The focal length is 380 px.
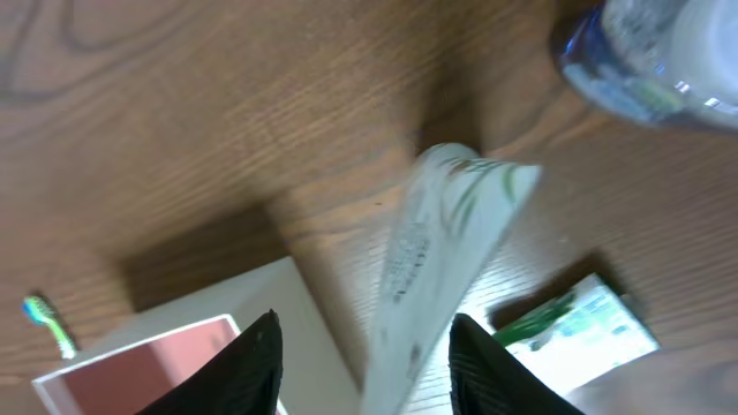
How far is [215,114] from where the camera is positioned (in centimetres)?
29.0

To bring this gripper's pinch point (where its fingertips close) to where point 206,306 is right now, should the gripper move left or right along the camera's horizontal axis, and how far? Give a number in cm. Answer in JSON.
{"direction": "left", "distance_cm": 10.9}

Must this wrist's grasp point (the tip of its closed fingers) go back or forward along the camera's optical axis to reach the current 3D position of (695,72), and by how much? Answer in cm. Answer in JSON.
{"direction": "forward", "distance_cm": 2.6}

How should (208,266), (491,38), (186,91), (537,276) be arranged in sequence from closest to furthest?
1. (491,38)
2. (537,276)
3. (186,91)
4. (208,266)

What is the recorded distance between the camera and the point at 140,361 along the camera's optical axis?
34.3 cm

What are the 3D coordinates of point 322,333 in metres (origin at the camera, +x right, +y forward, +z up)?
(-0.035, 0.300, -0.103)

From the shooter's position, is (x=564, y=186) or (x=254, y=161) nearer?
(x=564, y=186)

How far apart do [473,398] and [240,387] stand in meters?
0.05

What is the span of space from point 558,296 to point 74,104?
1.361ft

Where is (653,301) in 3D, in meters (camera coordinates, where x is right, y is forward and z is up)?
(0.193, 0.248, -0.064)

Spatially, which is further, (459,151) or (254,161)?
(254,161)

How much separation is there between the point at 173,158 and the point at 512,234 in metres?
0.27

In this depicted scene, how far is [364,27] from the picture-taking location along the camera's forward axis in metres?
0.25

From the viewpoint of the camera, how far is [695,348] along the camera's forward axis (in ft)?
0.82

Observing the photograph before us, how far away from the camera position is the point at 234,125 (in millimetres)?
289

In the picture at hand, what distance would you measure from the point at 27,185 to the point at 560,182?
1.520 ft

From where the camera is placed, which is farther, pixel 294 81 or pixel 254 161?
pixel 254 161

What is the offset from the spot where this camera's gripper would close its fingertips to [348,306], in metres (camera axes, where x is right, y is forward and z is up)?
(-0.013, 0.208, -0.046)

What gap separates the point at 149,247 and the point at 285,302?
0.16m

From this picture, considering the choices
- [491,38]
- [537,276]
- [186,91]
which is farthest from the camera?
[186,91]

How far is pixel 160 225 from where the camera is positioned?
0.33 metres

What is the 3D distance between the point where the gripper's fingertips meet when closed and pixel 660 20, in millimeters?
145

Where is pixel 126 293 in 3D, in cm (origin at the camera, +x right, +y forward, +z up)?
(-23.1, 35.8, -8.4)

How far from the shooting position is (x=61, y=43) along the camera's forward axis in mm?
307

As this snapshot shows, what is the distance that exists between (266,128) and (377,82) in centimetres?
9.1

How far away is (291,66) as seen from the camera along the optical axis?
0.27 meters

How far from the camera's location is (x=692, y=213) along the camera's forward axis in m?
0.23
